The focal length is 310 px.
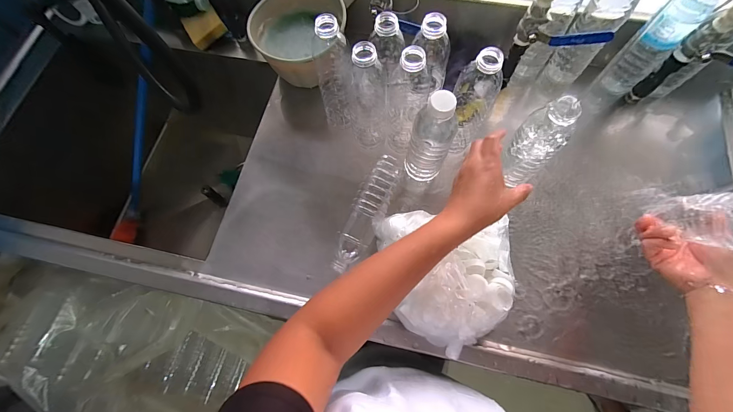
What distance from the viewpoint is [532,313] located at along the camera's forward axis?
48.1cm

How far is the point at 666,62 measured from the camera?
1.714ft

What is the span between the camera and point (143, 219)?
38.34 inches

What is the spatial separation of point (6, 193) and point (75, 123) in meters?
0.24

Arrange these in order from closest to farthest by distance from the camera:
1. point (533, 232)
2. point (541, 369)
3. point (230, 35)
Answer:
point (541, 369) → point (533, 232) → point (230, 35)

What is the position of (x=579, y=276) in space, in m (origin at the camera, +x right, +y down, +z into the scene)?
(0.343, 0.112, 0.496)

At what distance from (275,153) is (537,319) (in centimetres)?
52.4

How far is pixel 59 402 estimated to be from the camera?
0.71 meters

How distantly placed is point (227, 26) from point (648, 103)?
87.2 centimetres

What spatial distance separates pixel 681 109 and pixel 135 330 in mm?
1350

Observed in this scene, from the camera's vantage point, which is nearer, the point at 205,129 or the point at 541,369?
the point at 541,369

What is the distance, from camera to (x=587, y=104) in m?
0.65

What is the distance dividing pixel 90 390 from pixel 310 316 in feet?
2.59

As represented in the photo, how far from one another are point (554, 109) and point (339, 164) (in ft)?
1.14

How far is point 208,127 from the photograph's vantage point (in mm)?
980

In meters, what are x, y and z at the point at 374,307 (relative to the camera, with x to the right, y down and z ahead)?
(0.009, 0.113, 0.342)

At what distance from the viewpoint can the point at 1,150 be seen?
0.67m

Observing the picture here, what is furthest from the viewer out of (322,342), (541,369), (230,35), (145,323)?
(145,323)

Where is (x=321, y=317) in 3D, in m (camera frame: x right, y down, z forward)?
(-0.046, 0.115, 0.317)

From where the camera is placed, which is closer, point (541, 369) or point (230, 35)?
point (541, 369)

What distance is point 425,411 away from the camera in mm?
302

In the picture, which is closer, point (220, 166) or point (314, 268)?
point (314, 268)

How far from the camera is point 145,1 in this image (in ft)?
2.02
